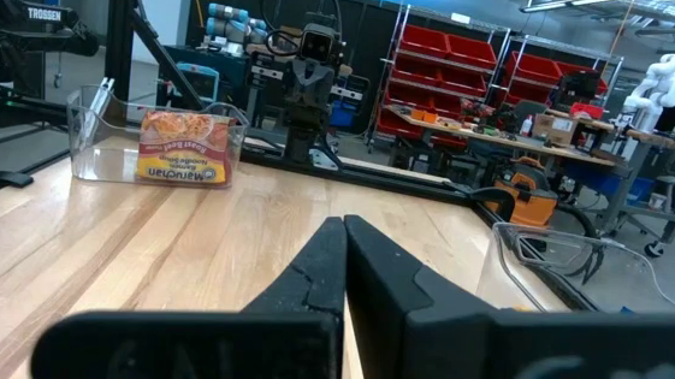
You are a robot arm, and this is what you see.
required jaw opening for the orange Maruchan noodle packet at x=184, y=137 (cm): 12.0
